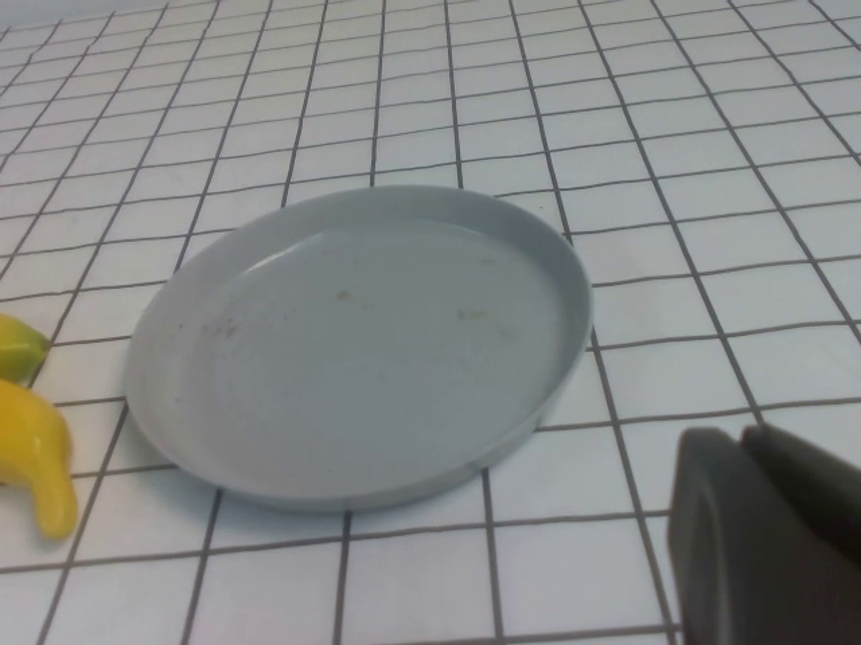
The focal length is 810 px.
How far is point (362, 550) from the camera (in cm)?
29.2
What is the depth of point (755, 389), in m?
0.33
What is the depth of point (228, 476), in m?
0.32
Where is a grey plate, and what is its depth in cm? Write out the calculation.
Location: (365, 343)
Endpoints: (125, 383), (592, 316)
Size in pixels = sqrt((592 - 125)**2 + (383 - 316)**2) = 472 px
True size ~ 19.7 cm
Depth = focal length * true size / size in pixels = 810 * 19.7 / 472 = 33.8 cm
